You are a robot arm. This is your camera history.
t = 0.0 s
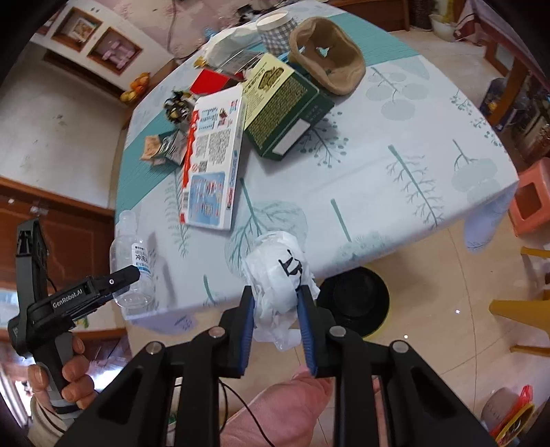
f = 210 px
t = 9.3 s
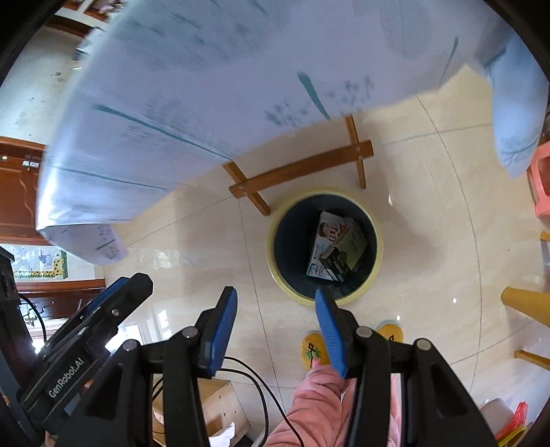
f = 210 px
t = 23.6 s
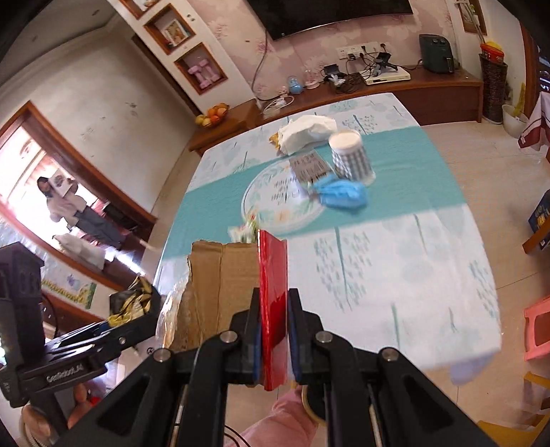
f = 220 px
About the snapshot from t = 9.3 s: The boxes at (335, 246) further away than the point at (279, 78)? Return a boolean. True
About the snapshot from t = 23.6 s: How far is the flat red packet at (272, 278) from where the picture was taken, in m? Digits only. 0.093
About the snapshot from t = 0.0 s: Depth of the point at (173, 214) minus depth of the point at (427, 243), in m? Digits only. -0.388
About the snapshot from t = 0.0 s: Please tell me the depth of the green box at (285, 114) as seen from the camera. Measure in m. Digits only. 0.177
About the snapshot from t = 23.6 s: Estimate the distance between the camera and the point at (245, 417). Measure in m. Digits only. 0.668
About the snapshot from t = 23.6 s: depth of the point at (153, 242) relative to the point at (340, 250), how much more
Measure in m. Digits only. 1.605
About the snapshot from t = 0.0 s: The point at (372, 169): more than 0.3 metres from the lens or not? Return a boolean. False
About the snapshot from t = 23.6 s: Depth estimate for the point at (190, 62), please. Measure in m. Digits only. 1.279
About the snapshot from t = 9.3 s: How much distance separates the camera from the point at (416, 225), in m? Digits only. 0.526
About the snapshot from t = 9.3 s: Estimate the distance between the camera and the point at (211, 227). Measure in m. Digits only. 0.841
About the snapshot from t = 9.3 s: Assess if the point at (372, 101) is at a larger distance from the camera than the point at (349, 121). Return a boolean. False
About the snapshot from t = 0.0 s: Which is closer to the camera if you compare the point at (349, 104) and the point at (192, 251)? point at (349, 104)
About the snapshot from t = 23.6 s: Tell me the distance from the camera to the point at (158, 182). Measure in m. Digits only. 2.318
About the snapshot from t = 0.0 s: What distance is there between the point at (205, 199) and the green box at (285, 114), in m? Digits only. 0.128
